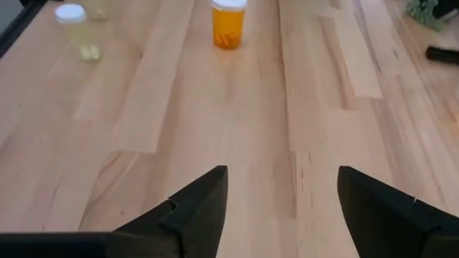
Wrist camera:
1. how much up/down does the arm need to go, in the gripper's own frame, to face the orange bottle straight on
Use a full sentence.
To line the gripper up with the orange bottle in its own frame, it must move 0.070 m up.
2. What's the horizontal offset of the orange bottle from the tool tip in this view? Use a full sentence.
Measured sideways from the fingers, the position of the orange bottle is 0.053 m left.
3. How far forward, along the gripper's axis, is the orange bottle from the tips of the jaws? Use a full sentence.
Only counting the approach direction, the orange bottle is forward of the fingertip plane by 0.259 m.
